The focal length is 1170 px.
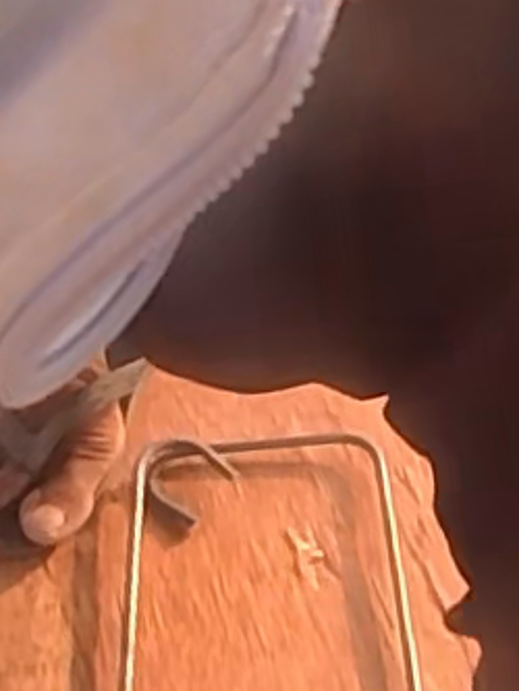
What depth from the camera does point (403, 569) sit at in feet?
2.047

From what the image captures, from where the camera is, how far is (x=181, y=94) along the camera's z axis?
0.105 metres

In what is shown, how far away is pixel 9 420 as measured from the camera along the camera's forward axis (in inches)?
26.22

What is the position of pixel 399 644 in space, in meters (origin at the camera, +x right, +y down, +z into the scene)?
(0.071, 0.150, 0.590)

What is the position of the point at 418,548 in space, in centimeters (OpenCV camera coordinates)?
(8.8, 11.3, 64.6)

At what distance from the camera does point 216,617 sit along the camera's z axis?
616 millimetres

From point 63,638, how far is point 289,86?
1.785 feet

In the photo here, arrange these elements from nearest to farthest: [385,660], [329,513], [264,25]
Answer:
1. [264,25]
2. [385,660]
3. [329,513]

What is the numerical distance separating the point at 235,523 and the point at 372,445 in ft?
0.315

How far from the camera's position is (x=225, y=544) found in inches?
25.66

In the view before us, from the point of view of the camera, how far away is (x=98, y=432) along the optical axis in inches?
26.11

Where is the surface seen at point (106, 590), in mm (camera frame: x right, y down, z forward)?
(-80, 130, 631)

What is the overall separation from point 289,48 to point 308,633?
532 mm

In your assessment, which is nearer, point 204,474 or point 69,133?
point 69,133

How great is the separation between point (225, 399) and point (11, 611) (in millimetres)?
180

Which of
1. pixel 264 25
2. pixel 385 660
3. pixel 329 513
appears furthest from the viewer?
pixel 329 513

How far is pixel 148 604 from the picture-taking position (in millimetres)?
619

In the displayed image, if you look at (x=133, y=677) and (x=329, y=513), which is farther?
(x=329, y=513)

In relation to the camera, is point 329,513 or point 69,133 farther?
point 329,513

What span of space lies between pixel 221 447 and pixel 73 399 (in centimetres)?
10.1

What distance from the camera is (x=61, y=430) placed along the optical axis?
65.2cm

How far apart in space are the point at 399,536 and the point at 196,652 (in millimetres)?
129

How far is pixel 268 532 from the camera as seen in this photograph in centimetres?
65.6
